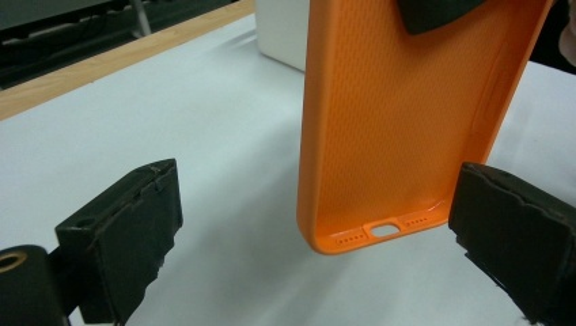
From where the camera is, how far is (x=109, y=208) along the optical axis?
0.062 meters

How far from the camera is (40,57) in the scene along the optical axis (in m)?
1.519

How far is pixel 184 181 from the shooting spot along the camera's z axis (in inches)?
9.54

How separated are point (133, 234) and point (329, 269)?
0.509 ft

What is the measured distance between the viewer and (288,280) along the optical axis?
191 millimetres

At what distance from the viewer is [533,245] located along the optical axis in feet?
0.218

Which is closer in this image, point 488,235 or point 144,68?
point 488,235

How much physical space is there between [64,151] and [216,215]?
0.516ft

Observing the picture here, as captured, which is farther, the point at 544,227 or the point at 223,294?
the point at 223,294

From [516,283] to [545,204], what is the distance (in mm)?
20

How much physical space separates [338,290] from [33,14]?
1.740 m

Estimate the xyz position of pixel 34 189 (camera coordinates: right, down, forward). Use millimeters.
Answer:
(-199, 21, 231)

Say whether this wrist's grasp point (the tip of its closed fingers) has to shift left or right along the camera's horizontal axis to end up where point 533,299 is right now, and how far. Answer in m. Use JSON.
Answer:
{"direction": "right", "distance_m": 0.046}

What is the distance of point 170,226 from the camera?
83 millimetres

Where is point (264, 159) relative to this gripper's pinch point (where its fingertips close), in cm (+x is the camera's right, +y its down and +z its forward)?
(-3.1, -1.0, 15.0)

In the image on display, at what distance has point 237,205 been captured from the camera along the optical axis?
0.748ft

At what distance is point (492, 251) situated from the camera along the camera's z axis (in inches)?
3.08

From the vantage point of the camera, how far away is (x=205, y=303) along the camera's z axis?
17.9cm

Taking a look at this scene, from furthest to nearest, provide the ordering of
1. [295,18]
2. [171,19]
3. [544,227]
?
[171,19] > [295,18] > [544,227]

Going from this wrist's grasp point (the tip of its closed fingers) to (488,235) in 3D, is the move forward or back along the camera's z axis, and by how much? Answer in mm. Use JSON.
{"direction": "back", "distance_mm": 33}

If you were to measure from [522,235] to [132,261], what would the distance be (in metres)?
0.091

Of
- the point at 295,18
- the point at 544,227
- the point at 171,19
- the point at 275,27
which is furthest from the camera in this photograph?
the point at 171,19

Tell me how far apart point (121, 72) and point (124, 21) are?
6.154 feet

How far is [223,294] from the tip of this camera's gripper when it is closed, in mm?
116

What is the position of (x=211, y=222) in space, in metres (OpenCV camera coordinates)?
(-0.056, 0.044, 0.217)

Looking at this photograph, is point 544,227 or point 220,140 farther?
point 220,140

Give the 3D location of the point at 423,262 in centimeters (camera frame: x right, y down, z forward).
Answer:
(9.5, 7.0, 20.4)
